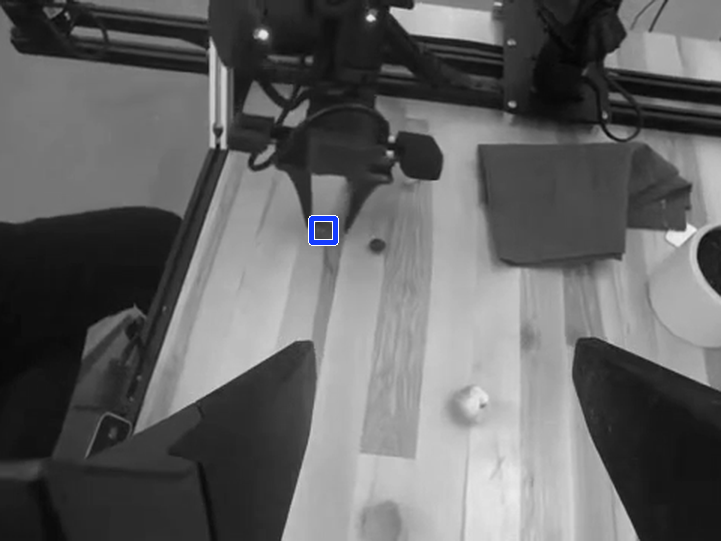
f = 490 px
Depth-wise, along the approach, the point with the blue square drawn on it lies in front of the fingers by 14.4 inches.
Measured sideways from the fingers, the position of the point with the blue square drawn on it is 3.4 inches left.
